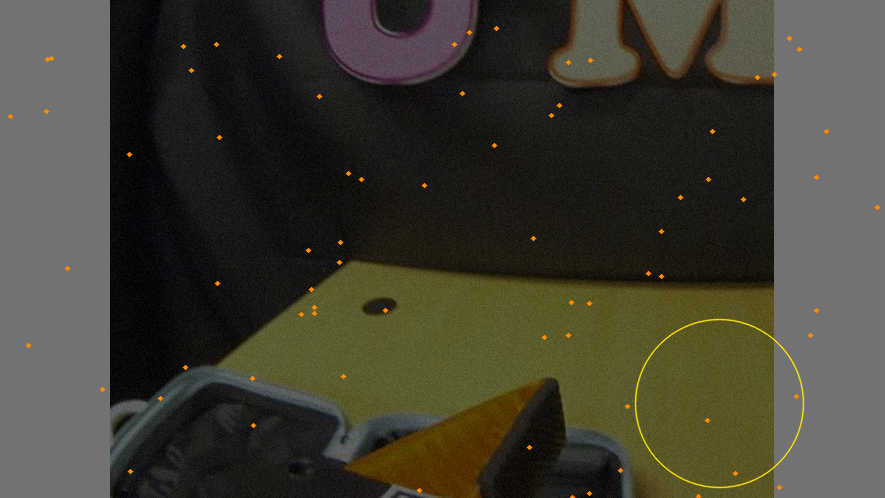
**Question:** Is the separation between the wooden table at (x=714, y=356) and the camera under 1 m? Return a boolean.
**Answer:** true

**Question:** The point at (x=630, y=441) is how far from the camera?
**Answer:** roughly 0.428 m

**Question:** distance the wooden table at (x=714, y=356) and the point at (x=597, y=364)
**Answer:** roughly 0.136 m

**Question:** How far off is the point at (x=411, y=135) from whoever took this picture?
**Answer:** roughly 0.766 m

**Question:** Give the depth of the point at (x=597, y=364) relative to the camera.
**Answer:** roughly 0.547 m

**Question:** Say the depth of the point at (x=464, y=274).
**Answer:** roughly 0.825 m

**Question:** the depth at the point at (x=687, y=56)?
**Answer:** roughly 0.536 m

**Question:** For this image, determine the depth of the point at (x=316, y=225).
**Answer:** roughly 0.946 m

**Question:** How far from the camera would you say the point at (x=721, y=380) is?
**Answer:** roughly 0.467 m

